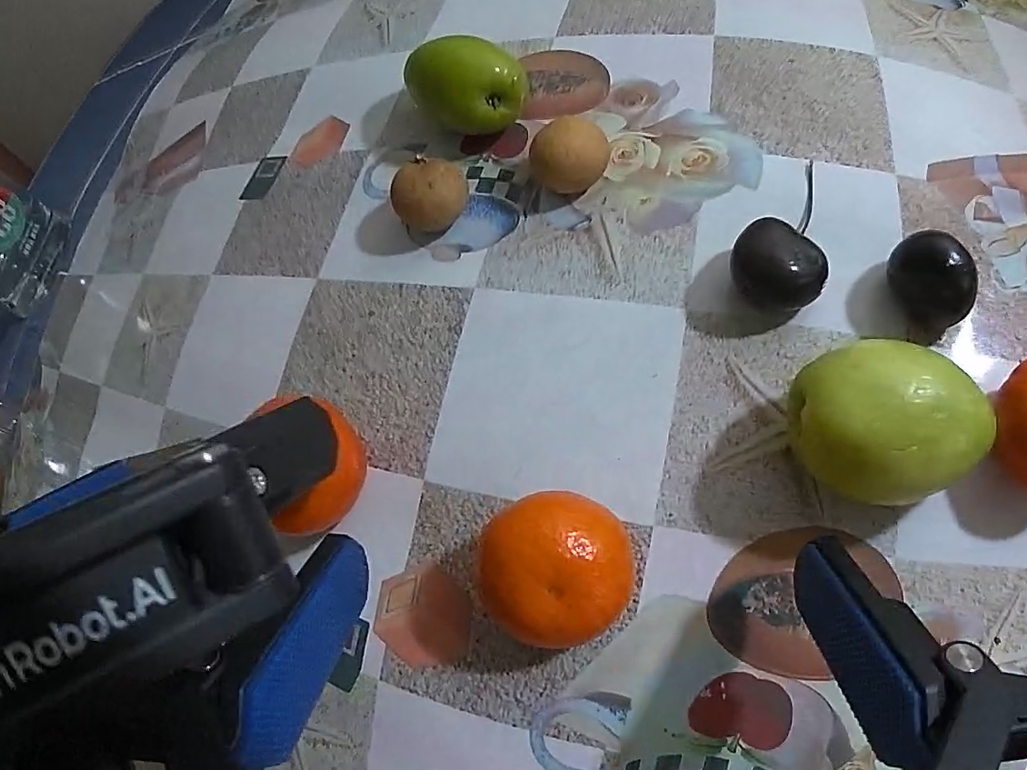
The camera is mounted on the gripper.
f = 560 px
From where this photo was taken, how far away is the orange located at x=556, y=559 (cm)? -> Roughly 11.2 centimetres.
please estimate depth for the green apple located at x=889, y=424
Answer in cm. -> Roughly 10.4 centimetres.
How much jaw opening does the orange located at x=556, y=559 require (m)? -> Roughly 0.034 metres.
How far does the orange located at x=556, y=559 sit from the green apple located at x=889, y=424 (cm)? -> Roughly 7.6 centimetres.
